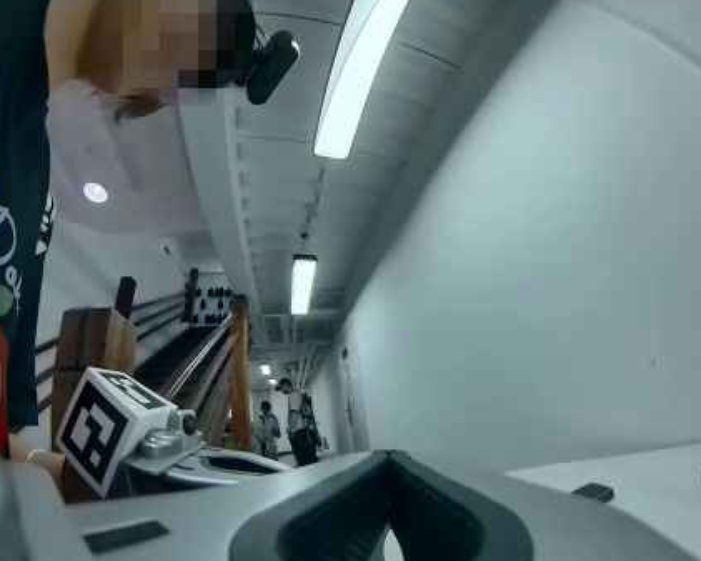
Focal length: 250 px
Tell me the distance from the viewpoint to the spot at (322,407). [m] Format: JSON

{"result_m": 4.396}

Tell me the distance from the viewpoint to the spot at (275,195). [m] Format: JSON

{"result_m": 2.022}

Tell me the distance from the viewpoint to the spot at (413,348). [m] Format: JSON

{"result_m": 1.517}

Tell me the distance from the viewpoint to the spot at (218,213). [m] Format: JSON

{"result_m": 1.771}

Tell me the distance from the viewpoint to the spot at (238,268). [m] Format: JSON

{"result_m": 2.418}

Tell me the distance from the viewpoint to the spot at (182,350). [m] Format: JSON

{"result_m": 3.470}

